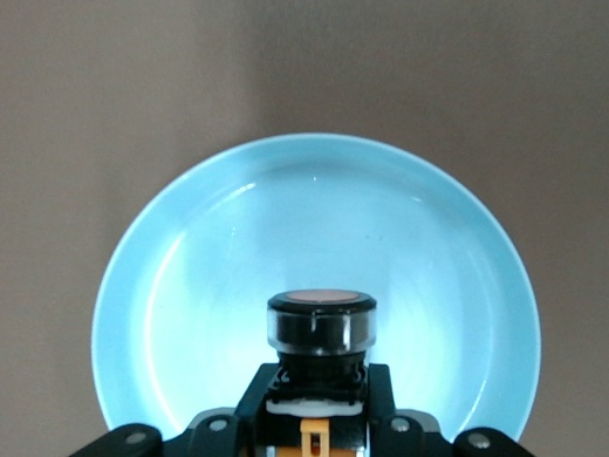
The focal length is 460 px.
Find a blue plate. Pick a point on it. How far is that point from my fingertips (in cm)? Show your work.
Where the fingertips would meet: pixel (321, 405), depth ~ 16.4 cm
Blue plate: pixel (291, 211), depth ~ 18.9 cm
Forward = object depth - fingertip depth = 18.9 - 16.4 = 2.5 cm
Right of the fingertips ~ -1.4 cm
Down from the fingertips ~ -7.1 cm
Distance = sqrt(forward**2 + right**2 + down**2) = sqrt(2.5**2 + (-1.4)**2 + (-7.1)**2) = 7.7 cm
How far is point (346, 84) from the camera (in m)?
0.190
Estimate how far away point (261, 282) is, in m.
0.193
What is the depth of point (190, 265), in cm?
18.9
